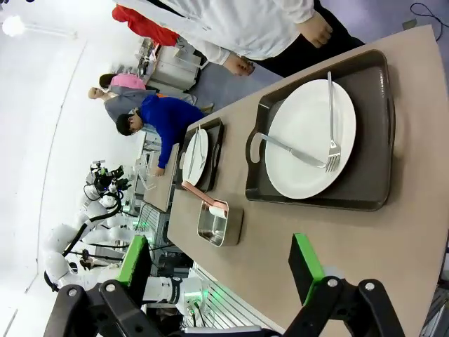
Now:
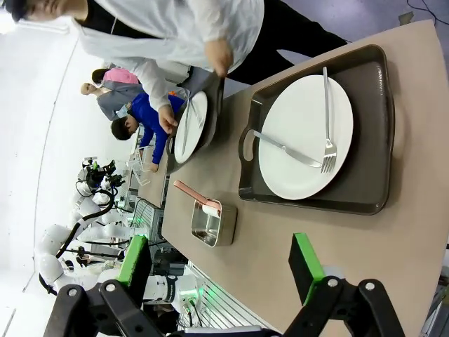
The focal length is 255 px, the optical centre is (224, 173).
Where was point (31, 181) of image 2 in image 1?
[36, 183]
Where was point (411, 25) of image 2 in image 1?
[411, 31]
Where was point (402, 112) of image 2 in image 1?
[402, 114]
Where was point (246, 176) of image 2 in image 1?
[253, 177]
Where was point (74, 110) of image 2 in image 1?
[81, 114]
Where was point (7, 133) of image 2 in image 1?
[13, 135]
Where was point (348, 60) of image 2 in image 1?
[351, 65]
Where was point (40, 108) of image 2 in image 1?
[47, 111]
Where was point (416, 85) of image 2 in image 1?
[416, 87]
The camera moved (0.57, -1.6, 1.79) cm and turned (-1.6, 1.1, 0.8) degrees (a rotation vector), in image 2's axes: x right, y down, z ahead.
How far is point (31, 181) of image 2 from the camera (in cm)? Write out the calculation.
In image 1: (36, 183)
Lens distortion: too large to triangulate
Estimated depth ≈ 365.6 cm
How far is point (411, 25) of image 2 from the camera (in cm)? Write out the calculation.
In image 1: (411, 31)
Lens distortion: too large to triangulate
Estimated depth ≈ 30.1 cm
